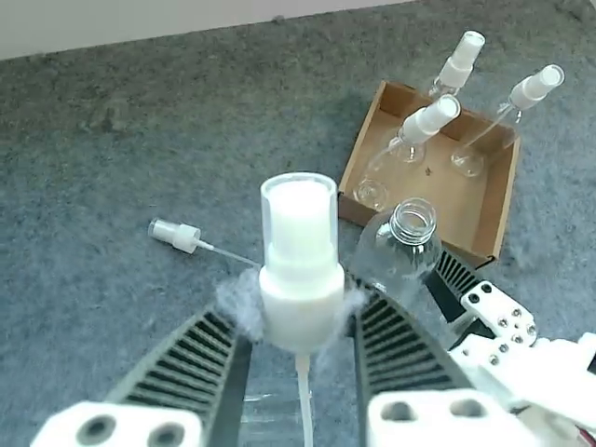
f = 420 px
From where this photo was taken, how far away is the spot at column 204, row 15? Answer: 48 centimetres
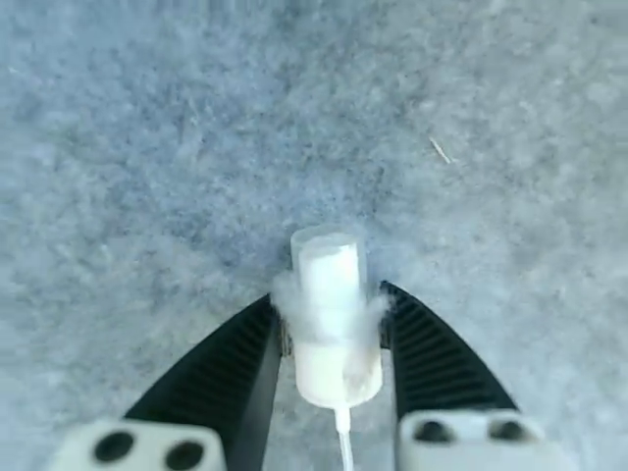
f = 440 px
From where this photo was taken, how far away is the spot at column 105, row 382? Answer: 14 centimetres
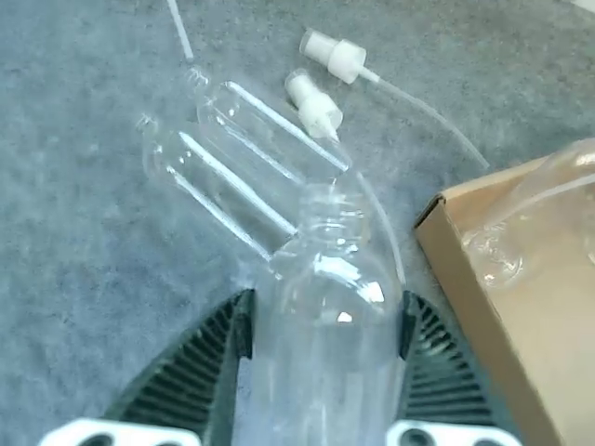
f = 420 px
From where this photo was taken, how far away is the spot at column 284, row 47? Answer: 29 centimetres
